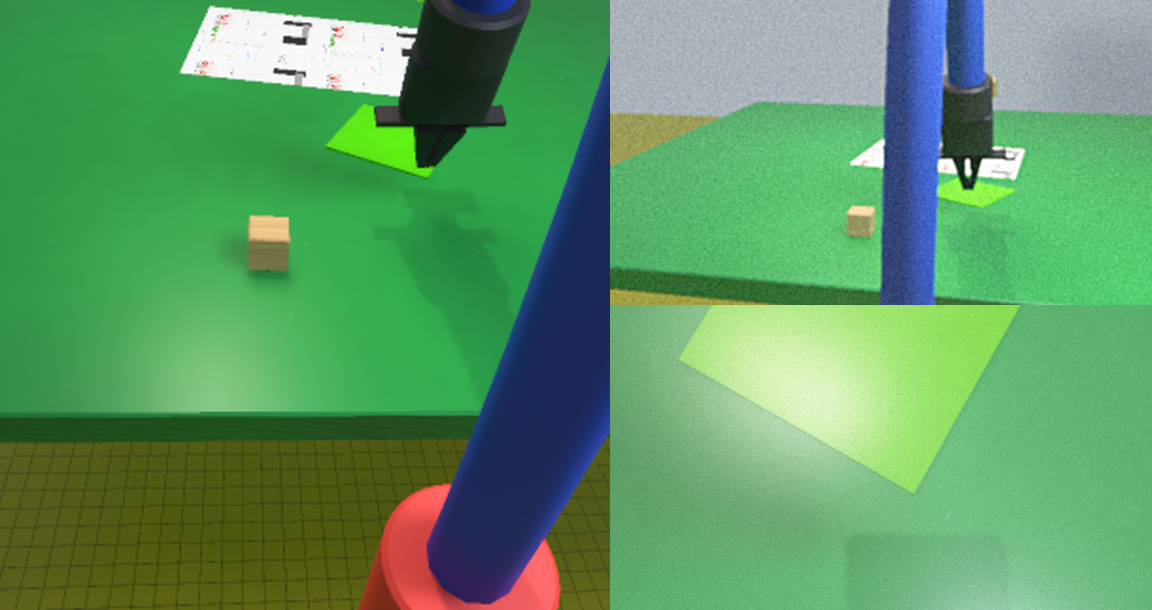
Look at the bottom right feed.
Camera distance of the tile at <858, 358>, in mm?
161mm.
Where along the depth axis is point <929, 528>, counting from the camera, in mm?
It's about 160mm away.
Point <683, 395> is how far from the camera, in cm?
I'd estimate 16.1cm.
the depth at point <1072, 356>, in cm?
Depth: 16.6cm.
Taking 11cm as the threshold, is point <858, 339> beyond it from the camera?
yes
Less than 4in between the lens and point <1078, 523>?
no
